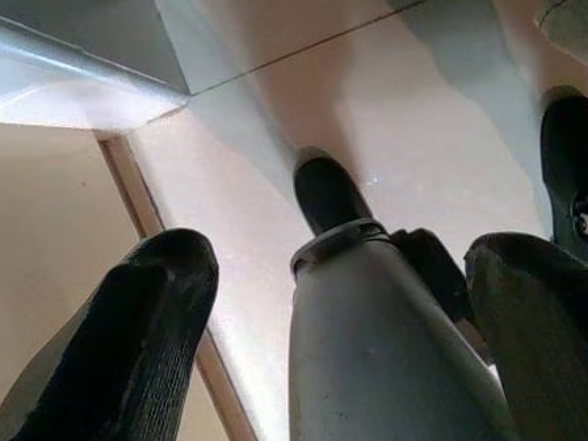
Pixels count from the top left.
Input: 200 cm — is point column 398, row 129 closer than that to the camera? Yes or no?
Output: Yes
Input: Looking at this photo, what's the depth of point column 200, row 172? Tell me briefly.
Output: I'd estimate 63.4 cm.
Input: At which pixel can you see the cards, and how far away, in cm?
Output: The camera can't see the cards from here.
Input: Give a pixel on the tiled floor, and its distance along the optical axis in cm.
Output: column 427, row 134, 61.0 cm
